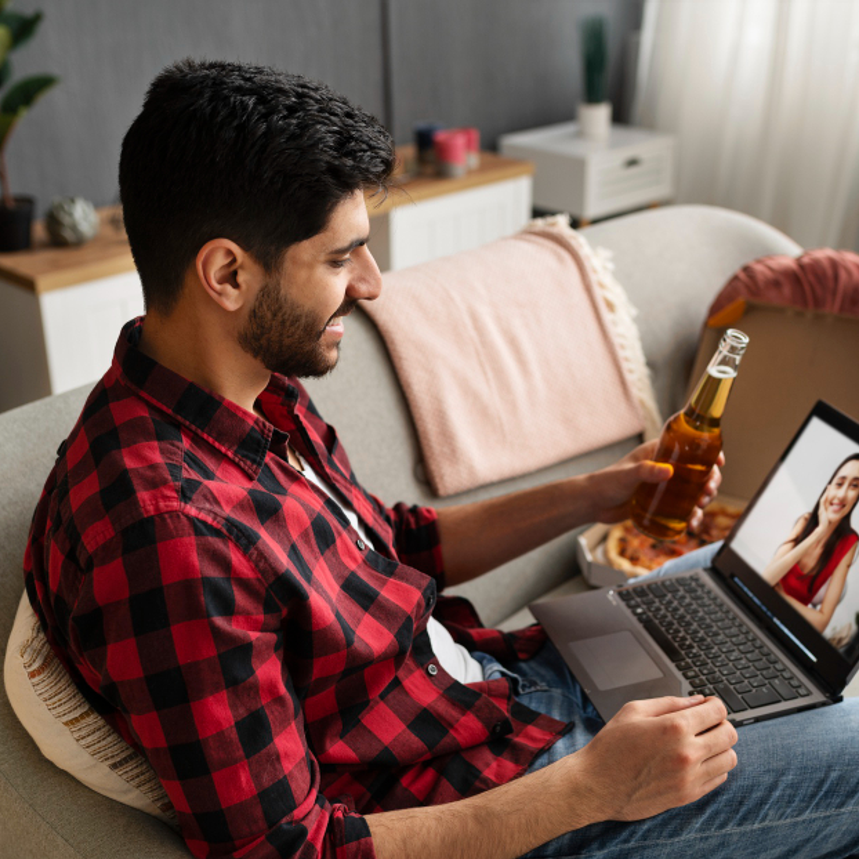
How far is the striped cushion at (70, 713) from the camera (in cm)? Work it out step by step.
Edges: (15, 612), (175, 826)
Physical span ≈ 23.2 cm
Apparent span = √((175 - 15)² + (826 - 612)²) = 267 px
Focal length ≈ 1050 px
Distance from the camera = focal length · physical span / apparent span = 1050 · 23.2 / 267 = 91.2 cm
